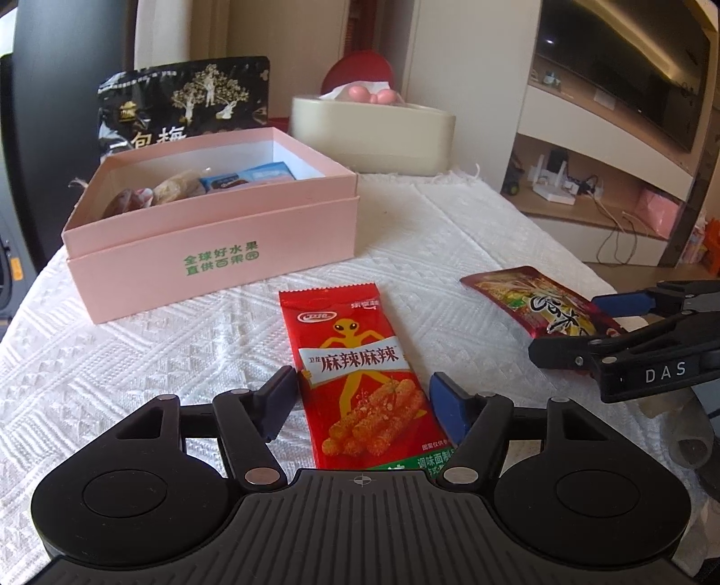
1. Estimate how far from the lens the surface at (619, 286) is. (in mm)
Approx. 1389 mm.
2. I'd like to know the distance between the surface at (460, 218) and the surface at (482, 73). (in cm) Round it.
Approx. 86 cm.
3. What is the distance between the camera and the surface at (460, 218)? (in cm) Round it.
Approx. 35 cm.
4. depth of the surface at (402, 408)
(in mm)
Approx. 137 mm.
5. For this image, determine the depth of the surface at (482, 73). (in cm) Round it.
Approx. 86 cm.
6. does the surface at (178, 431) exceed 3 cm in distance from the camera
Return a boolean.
True
